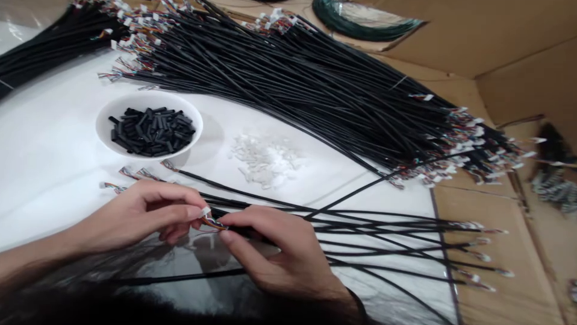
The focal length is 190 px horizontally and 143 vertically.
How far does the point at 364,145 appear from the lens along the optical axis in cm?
37.0

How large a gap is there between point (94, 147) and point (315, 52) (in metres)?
0.41

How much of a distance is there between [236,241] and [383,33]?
61.7cm

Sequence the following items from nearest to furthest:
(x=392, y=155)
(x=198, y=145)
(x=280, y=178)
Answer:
(x=198, y=145), (x=280, y=178), (x=392, y=155)

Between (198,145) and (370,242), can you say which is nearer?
(198,145)

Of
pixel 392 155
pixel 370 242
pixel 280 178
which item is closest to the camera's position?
pixel 280 178

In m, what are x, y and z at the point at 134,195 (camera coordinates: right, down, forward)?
(-0.120, 0.037, 0.124)

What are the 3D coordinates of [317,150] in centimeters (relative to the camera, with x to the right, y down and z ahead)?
(4.0, -2.5, 33.4)

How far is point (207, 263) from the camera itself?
207 mm

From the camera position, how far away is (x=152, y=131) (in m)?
0.20

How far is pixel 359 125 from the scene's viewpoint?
1.158 ft

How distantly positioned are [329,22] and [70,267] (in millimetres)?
688

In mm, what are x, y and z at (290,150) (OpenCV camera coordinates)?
(0, -25, 305)

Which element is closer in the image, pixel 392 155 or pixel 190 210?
pixel 190 210

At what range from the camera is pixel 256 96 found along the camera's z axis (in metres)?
0.29

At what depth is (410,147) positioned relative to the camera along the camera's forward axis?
34.9 centimetres

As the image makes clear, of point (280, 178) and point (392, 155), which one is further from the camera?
point (392, 155)

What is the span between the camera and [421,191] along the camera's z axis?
409 millimetres

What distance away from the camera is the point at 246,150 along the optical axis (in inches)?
10.59

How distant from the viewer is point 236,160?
0.26 m

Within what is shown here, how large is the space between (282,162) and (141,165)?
19.8 cm

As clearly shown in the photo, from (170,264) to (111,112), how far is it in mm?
240

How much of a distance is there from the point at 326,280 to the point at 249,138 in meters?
0.21
